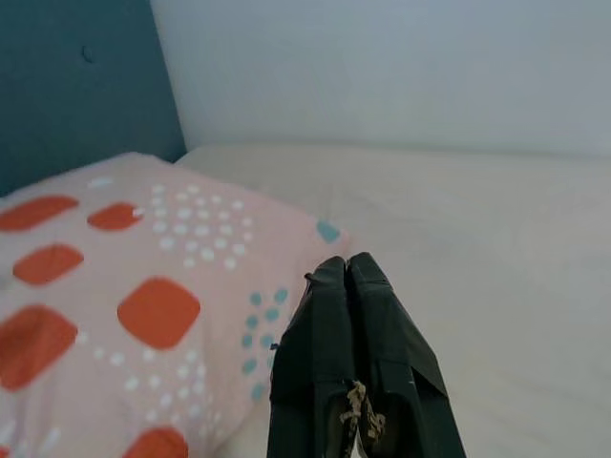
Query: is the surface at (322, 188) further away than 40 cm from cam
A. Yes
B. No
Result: A
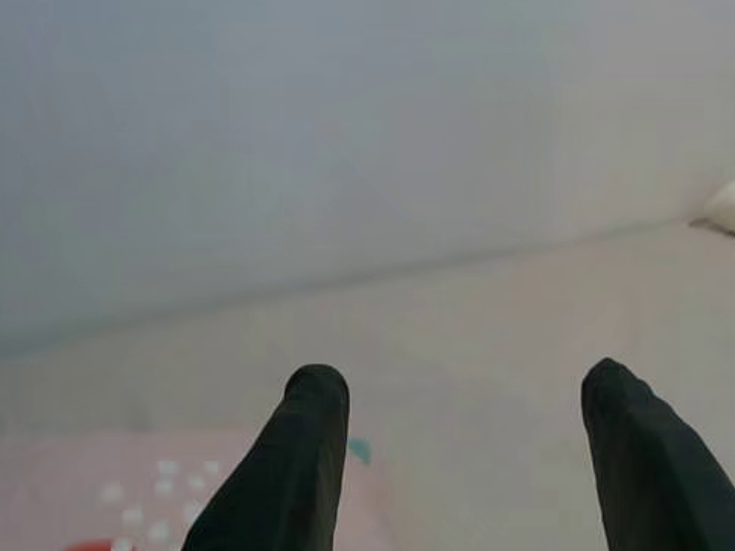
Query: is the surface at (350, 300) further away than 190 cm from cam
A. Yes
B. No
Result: B
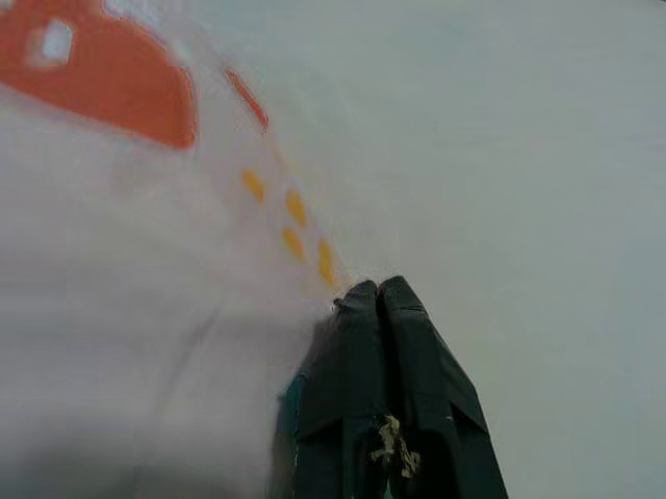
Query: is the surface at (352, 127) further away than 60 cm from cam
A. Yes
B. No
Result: B
